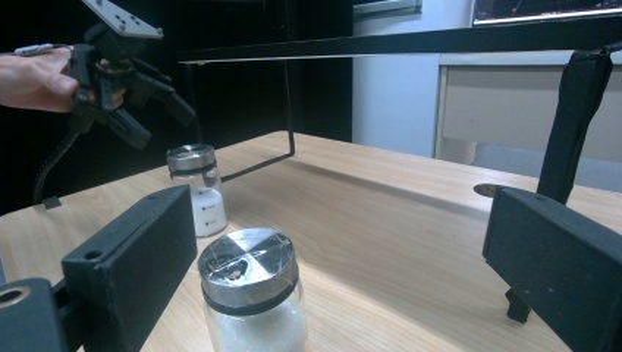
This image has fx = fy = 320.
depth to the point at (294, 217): 51.1 cm
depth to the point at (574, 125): 23.3 cm
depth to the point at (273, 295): 19.7 cm
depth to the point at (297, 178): 67.3 cm
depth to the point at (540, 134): 150.7 cm
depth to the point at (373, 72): 204.1 cm
